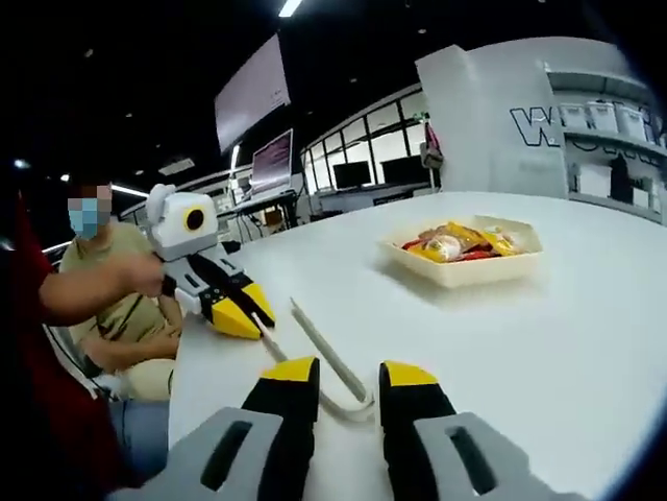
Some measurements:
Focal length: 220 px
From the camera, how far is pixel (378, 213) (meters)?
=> 0.69
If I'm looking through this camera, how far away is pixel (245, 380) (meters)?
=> 0.13
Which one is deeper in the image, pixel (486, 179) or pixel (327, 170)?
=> pixel (327, 170)
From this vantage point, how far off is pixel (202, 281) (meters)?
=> 0.19
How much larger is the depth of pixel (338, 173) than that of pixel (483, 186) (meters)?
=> 0.71
